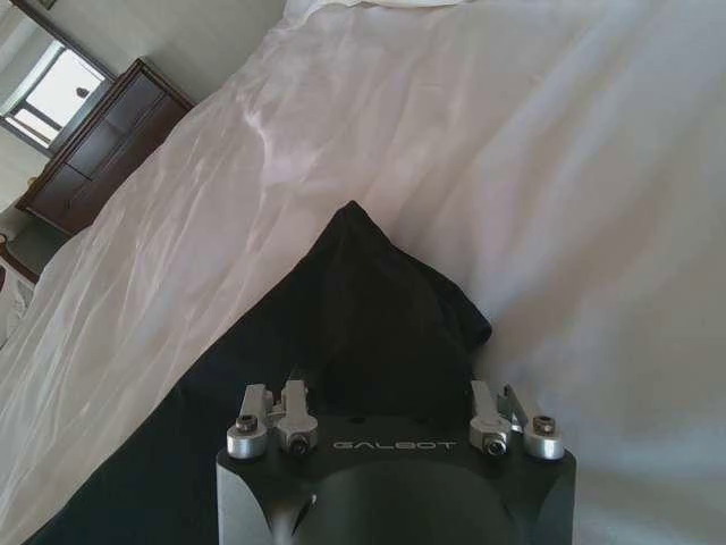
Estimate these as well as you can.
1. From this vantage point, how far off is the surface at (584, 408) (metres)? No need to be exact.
0.15 m or so.
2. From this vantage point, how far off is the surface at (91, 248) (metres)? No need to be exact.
1.07 m or so.
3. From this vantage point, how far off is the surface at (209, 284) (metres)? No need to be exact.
0.43 m or so.
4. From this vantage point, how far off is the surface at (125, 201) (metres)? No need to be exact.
1.15 m or so.
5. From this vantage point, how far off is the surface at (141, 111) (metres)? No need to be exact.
2.62 m or so.
